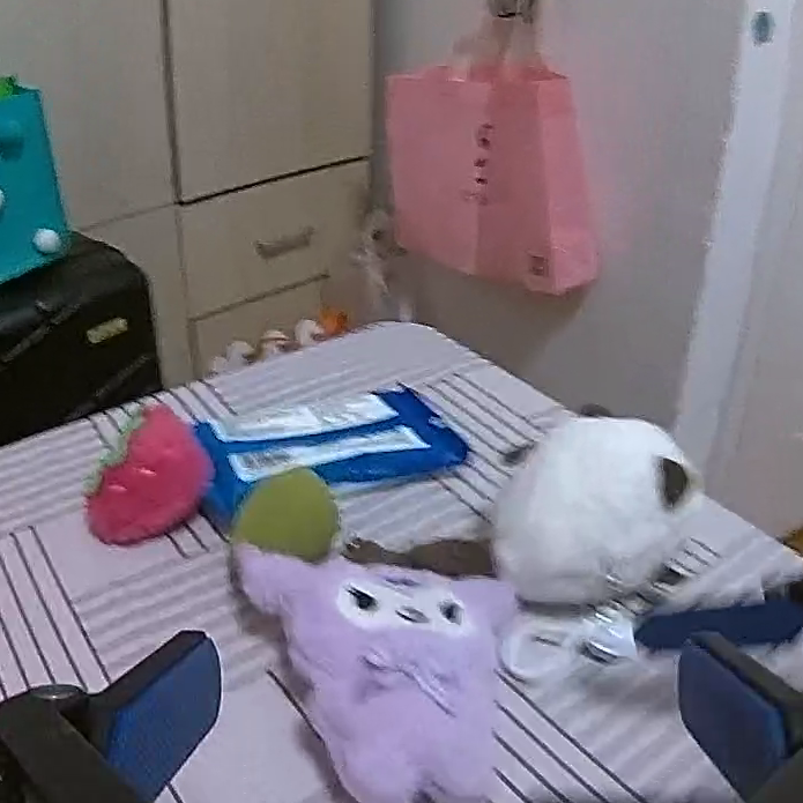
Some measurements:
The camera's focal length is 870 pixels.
**Question:** Sliding the camera sideways to centre the white plush at [586, 519], which way should it move, left or right?
A: right B: left
**Answer:** A

**Question:** If the camera image is displayed rotated a half-turn, which side, left or right, would the red strawberry plush at [142, 489] be on relative to the white plush at [586, 519]?
A: right B: left
**Answer:** A

**Question:** Does the blue packet at [331, 441] miss out on being the less distant of it and the purple plush at [391, 667] from the lens?
A: yes B: no
**Answer:** A

**Question:** Once the photo is flipped top to bottom, which side of the frame holds the black suitcase at [17, 352], left or right?
A: right B: left
**Answer:** B

**Question:** Suppose the image is a map with north at the top. Is the blue packet at [331, 441] north of the purple plush at [391, 667]?
A: no B: yes
**Answer:** B

